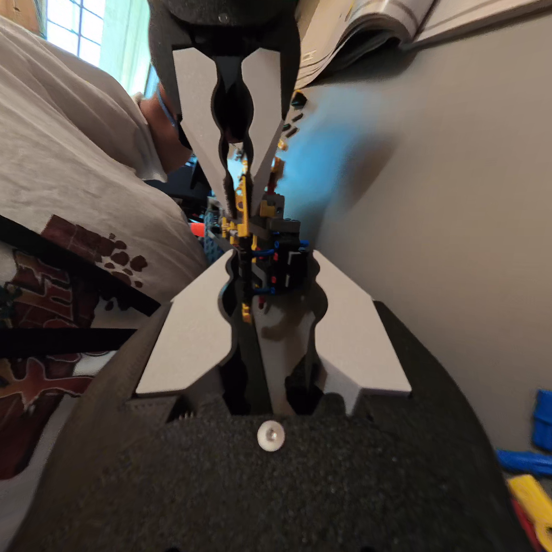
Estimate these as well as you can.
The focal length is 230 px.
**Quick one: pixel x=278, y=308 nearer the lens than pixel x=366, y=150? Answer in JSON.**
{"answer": false}

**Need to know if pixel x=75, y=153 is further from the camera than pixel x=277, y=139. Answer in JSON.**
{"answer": true}

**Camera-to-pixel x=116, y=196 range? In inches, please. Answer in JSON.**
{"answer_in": 8.4}

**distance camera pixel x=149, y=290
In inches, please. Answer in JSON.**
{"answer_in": 8.0}

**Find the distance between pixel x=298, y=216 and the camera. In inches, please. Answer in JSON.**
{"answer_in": 8.7}

